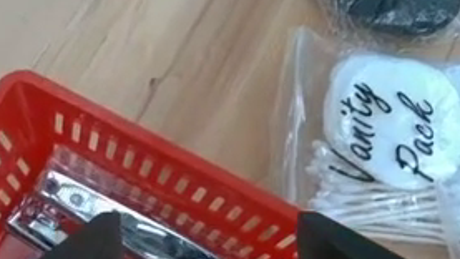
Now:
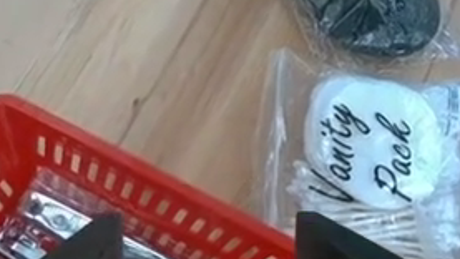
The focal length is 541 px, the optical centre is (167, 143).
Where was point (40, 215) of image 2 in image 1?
[57, 194]
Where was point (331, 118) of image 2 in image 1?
[351, 97]
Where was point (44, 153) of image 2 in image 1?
[61, 131]
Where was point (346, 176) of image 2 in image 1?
[366, 156]
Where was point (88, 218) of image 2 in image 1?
[106, 197]
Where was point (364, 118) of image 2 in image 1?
[386, 97]
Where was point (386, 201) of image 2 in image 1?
[407, 182]
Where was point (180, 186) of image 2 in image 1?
[198, 165]
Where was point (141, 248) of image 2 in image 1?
[159, 227]
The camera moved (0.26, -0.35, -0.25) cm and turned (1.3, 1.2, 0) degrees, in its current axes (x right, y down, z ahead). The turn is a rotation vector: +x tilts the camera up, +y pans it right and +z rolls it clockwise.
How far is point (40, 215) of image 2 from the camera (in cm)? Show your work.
Same point in image 1: (57, 194)
Lens distortion: small
With the camera's turn undone = (57, 194) rotated by (-1.3, -1.2, 0) degrees = (45, 207)
Shift in y = 207 - 215 = -8 px, too small to triangulate
Depth by eye ≈ 21.3 cm
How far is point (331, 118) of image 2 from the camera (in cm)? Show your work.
Same point in image 1: (351, 97)
Lens distortion: small
With the camera's turn undone = (351, 97) rotated by (-1.3, -1.2, 0) degrees = (338, 110)
Shift in y = 110 - 118 = -8 px, too small to triangulate
Depth by eye ≈ 23.5 cm
